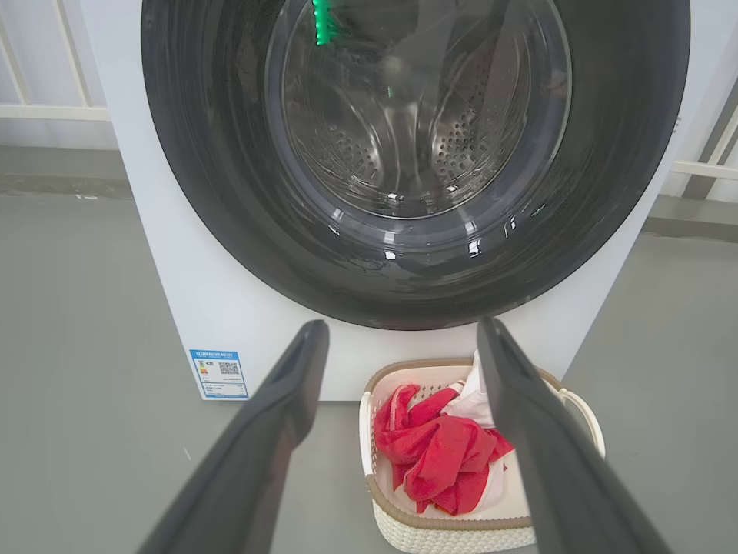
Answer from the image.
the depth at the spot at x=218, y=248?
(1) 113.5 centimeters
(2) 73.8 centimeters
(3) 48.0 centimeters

3

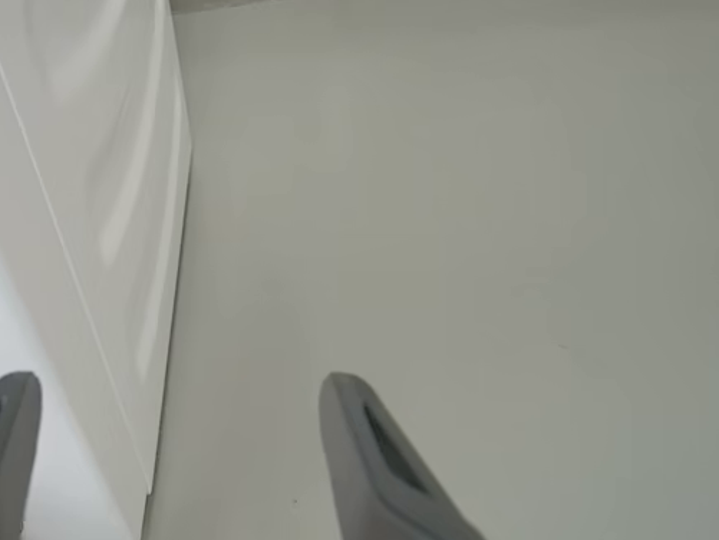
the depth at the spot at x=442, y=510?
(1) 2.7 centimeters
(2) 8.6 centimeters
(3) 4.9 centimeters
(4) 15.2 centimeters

2

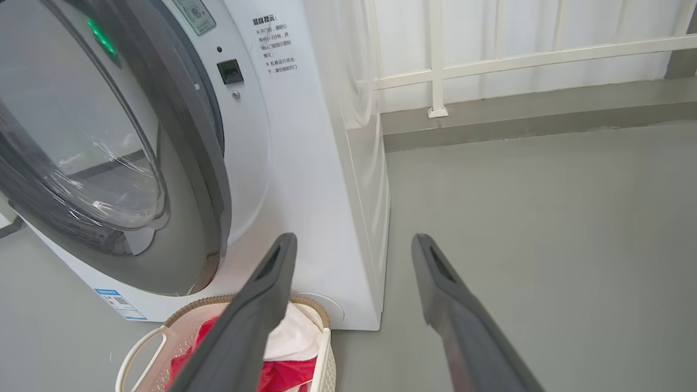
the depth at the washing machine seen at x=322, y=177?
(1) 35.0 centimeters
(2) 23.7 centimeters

1

